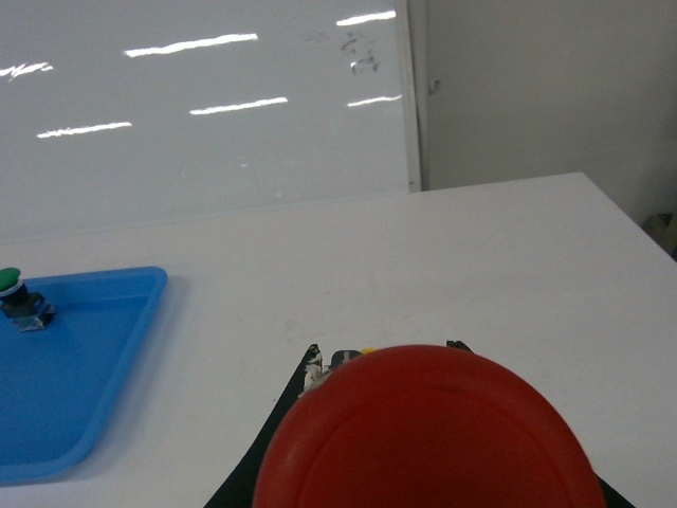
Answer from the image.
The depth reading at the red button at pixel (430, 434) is three inches.
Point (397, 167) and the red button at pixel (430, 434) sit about twenty-four inches from each other.
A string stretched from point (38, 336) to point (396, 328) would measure sixteen inches.
